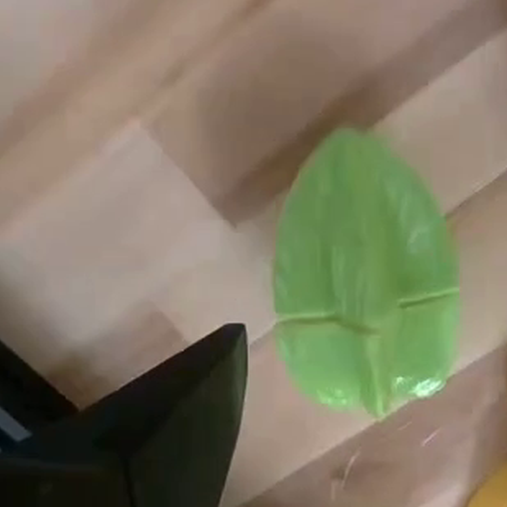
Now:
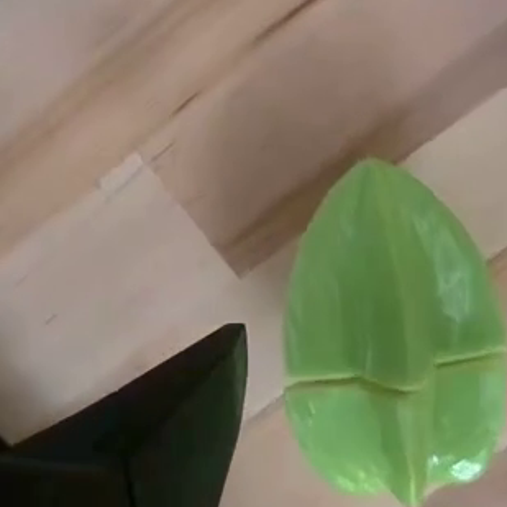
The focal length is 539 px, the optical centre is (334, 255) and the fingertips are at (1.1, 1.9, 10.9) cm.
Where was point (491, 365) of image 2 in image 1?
[447, 302]
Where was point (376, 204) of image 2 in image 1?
[349, 171]
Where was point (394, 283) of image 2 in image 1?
[365, 239]
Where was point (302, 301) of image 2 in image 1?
[288, 255]
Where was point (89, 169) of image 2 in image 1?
[92, 136]
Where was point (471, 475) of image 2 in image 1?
[429, 392]
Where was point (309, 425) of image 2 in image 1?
[296, 354]
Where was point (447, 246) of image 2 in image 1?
[410, 207]
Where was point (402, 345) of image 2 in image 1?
[372, 291]
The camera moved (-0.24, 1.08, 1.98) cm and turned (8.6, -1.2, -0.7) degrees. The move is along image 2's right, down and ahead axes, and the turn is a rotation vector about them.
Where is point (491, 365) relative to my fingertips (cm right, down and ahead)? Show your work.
Same point in image 1: (447, 302)
Lens distortion: small
Without the rotation = (447, 302) rotated by (-8.6, 1.2, 0.7) degrees = (461, 387)
Shift in x = 461 - 491 = -30 px
Pixels from centre = 461 - 334 = 127 px
Depth = (focal length * move right - pixels from centre * move ahead) / shift = (539 * (-0.24) - 127 * 1.98) / (-30) = (-129.36 - 251.46) / (-30) = -380.82 / (-30) = 12.7 cm
Right of the camera = (x - centre x) * depth / focal length = (491 - 334) * 12.7 / 539 = 3.7 cm
Down from the camera = (y - centre y) * depth / focal length = (365 - 255) * 12.7 / 539 = 2.6 cm
Offset = (right, down, depth) - fingertips = (3.7, 2.6, 12.7) - (1.1, 1.9, 10.9) = (2.6, 0.7, 1.8) cm
Between the fingers? maybe
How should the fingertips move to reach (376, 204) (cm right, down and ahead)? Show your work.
Same point in image 1: (349, 171)
Lens distortion: small
Without the rotation = (349, 171) rotated by (-8.6, 1.2, 0.7) degrees = (361, 253)
Shift in y = 253 - 204 = 49 px
Pixels from centre = 253 - 255 = -2 px
Depth = (focal length * move down - pixels from centre * move ahead) / shift = (539 * 1.08 - (-2) * 1.98) / 49 = (582.12 - (-3.96)) / 49 = 586.08 / 49 = 12.0 cm
Right of the camera = (x - centre x) * depth / focal length = (376 - 334) * 12.0 / 539 = 0.9 cm
Down from the camera = (y - centre y) * depth / focal length = (204 - 255) * 12.0 / 539 = -1.1 cm
Offset = (right, down, depth) - fingertips = (0.9, -1.1, 12.0) - (1.1, 1.9, 10.9) = (-0.2, -3.0, 1.1) cm
Between the fingers? no
